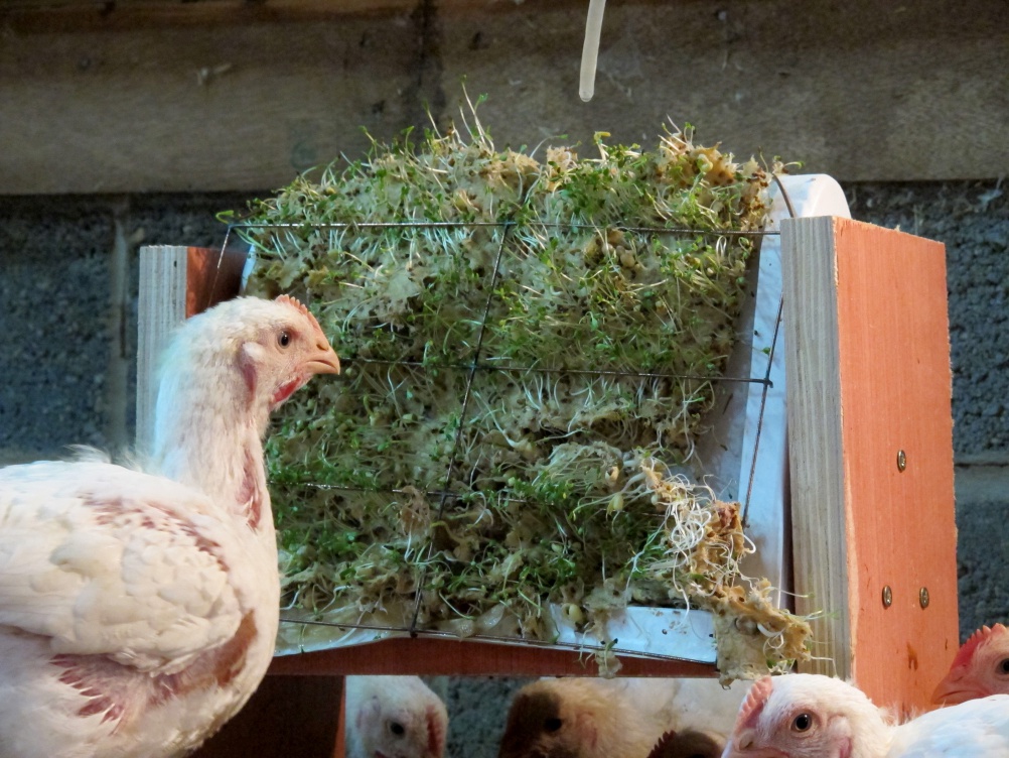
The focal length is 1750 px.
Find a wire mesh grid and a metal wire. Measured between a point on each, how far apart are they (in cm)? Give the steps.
Wire mesh grid: pixel (476, 387), depth: about 120.2 cm
Metal wire: pixel (490, 225), depth: about 120.7 cm
Gap across the image: about 11.3 cm
Depth gap = 120.7 - 120.2 = 0.5 cm
Total distance = sqrt(gap across the image^2 + depth gap^2) = sqrt(11.3^2 + 0.5^2) = 11.3 cm
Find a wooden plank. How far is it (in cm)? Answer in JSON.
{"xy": [859, 444], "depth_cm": 110.6}
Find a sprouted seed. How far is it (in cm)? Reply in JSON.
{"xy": [513, 389], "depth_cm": 119.3}
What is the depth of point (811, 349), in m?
1.092
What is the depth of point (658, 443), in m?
1.144
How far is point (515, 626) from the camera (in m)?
1.128
